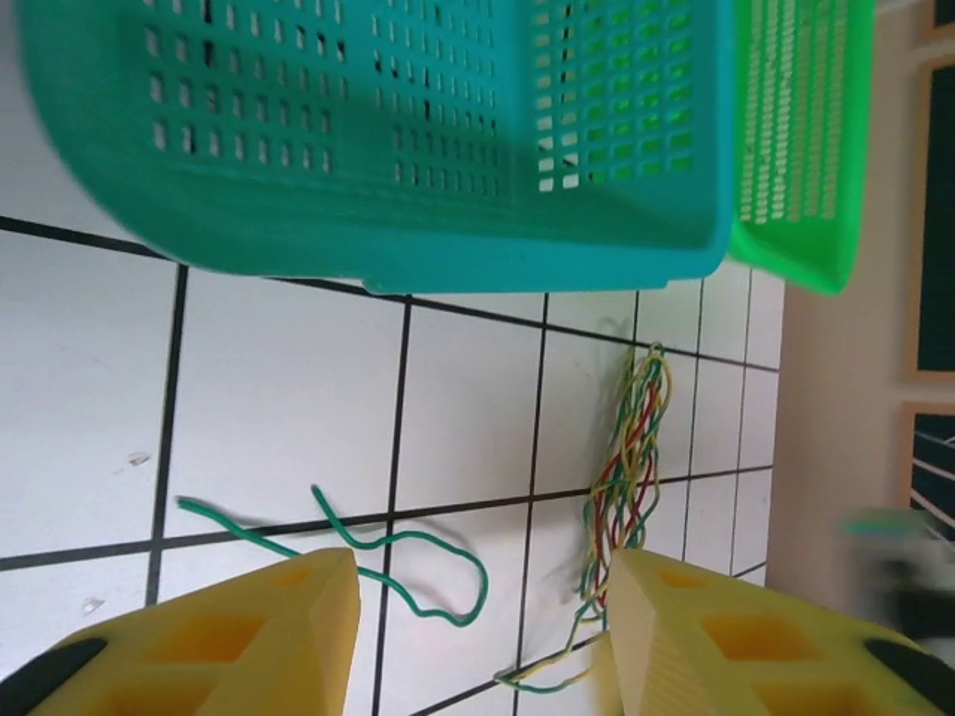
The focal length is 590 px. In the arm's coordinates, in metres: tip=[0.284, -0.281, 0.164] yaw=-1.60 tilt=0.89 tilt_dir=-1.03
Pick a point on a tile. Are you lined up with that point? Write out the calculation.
Tile: pixel (84, 312)
Where the gripper would land if lowered vertically: (155, 453)
Gap right in the picture ≈ -0.020 m
Gap up in the picture ≈ 0.048 m
Picture right, in the arm's axes = (cos(yaw), sin(yaw)) = (cos(-1.60), sin(-1.60)) = (-0.029, -1.000)
Picture up, in the arm's axes = (-sin(yaw), cos(yaw)) = (1.000, -0.029)
Move = gap right · picture right + gap up · picture up = -0.020 · (-0.029, -1.000) + 0.048 · (1.000, -0.029) = (0.049, 0.019) m
Target = tip + move = (0.284, -0.281) + (0.049, 0.019) = (0.333, -0.262) m
Length of the move = √(0.049² + 0.019²) = 0.053 m
Lined up (within 0.02 m)? 0.053 ≥ 0.02, so no
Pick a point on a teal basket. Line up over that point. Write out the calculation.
Teal basket: pixel (399, 145)
Where the gripper would land if lowered vertically: (155, 453)
Gap right in the picture ≈ 0.100 m
Gap up in the picture ≈ 0.128 m
Picture right, in the arm's axes = (cos(yaw), sin(yaw)) = (cos(-1.60), sin(-1.60)) = (-0.029, -1.000)
Picture up, in the arm's axes = (-sin(yaw), cos(yaw)) = (1.000, -0.029)
Move = gap right · picture right + gap up · picture up = 0.100 · (-0.029, -1.000) + 0.128 · (1.000, -0.029) = (0.125, -0.104) m
Target = tip + move = (0.284, -0.281) + (0.125, -0.104) = (0.409, -0.385) m
Length of the move = √(0.125² + (-0.104)²) = 0.163 m
Lined up to begin with (within 0.02 m)? 0.163 ≥ 0.02, so no
